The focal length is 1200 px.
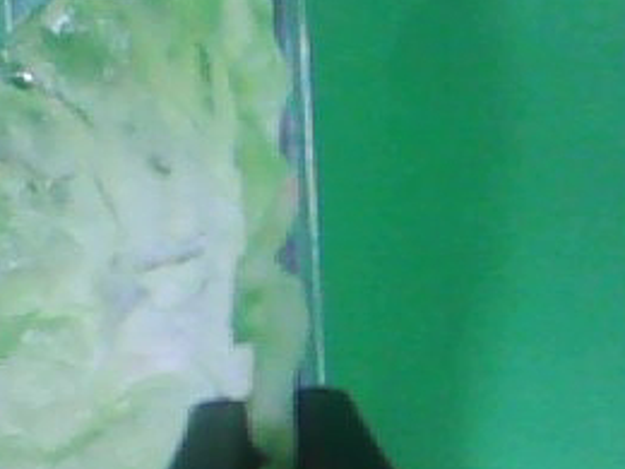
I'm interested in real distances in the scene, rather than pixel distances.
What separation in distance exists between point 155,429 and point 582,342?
0.07m

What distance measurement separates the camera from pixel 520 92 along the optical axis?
178 millimetres

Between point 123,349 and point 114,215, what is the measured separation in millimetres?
21

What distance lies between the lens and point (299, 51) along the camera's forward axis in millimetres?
179

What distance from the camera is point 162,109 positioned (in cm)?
17.5

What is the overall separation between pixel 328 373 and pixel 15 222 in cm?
5.4

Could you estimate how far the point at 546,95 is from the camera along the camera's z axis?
0.18 metres

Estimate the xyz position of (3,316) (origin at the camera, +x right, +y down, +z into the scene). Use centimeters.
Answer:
(-4.9, 1.3, 18.8)

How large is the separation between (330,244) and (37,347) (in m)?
0.05

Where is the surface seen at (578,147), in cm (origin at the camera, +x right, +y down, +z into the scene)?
(3.9, -1.3, 17.9)

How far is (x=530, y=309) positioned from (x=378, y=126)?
0.04 metres

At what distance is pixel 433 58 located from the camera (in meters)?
0.18

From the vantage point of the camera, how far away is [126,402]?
18.5 cm

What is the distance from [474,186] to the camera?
182 millimetres

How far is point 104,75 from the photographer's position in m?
0.18

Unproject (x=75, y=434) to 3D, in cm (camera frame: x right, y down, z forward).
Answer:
(-3.7, 3.1, 18.8)

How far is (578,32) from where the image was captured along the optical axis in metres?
0.18

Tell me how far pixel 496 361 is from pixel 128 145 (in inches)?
2.56
